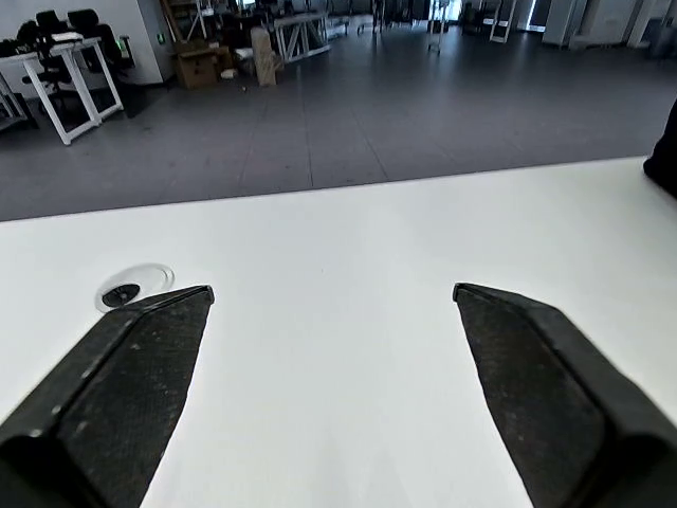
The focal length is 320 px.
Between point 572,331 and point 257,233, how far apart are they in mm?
283

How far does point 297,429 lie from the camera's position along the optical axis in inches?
6.73

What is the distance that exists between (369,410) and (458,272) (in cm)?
13.6

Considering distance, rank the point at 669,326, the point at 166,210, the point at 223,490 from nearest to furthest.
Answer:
the point at 223,490 → the point at 669,326 → the point at 166,210

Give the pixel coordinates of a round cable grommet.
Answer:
[132,287]

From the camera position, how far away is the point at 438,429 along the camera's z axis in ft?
0.547

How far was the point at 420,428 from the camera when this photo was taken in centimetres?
16.8

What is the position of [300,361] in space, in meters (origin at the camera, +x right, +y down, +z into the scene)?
(-0.022, 0.055, 0.202)

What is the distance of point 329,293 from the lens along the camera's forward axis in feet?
0.807

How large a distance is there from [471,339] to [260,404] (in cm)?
13.4

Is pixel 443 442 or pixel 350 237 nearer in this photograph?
pixel 443 442

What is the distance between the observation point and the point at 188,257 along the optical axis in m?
0.289

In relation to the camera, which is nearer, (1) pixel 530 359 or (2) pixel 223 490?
(1) pixel 530 359

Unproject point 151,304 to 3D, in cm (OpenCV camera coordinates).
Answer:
(-4.3, 0.7, 7.5)

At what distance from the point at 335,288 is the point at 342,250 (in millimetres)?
48

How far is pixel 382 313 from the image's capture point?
22.7cm

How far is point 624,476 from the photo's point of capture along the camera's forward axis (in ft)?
0.158

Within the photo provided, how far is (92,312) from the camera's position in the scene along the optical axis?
24.4 centimetres
